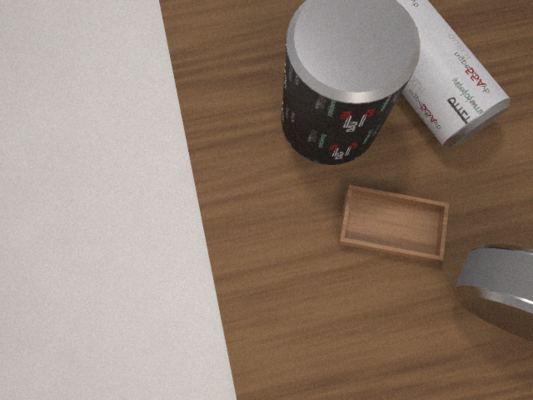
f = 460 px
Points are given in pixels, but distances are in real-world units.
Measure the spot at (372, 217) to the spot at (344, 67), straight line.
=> approx. 0.13 metres
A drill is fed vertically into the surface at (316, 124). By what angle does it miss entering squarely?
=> approx. 90°
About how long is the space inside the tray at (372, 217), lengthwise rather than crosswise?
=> approx. 0.07 metres
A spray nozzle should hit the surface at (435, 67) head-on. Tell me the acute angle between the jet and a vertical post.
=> approx. 27°
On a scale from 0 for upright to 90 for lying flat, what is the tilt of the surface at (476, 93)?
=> approx. 84°
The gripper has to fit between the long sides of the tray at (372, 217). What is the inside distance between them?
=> approx. 0.04 metres
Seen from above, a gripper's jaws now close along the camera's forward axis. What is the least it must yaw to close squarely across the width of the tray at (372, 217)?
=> approx. 11°
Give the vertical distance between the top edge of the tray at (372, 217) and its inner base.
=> approx. 0.01 metres
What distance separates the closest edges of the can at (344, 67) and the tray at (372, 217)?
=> approx. 0.02 metres
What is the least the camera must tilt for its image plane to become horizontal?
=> approx. 15°
